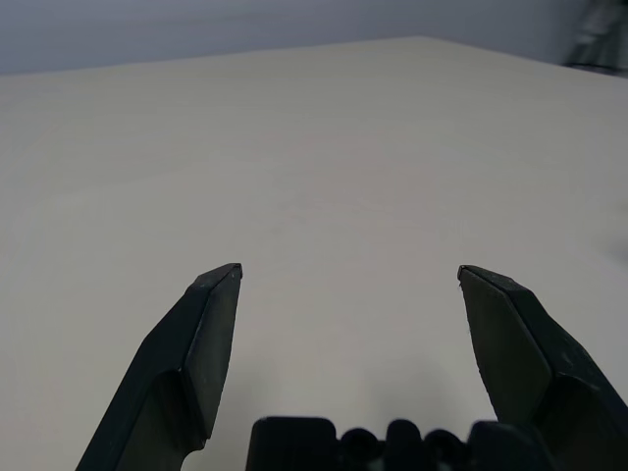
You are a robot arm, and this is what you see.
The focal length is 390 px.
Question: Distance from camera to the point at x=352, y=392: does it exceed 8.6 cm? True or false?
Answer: True

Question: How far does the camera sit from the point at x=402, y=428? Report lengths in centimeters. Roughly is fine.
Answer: 6

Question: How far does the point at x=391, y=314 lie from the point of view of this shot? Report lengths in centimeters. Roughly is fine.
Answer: 23

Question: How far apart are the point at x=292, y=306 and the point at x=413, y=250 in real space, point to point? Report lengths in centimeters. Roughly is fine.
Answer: 10

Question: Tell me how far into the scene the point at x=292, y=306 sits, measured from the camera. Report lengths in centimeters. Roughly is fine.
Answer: 23

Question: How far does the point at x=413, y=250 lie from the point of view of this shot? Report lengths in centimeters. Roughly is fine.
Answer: 27

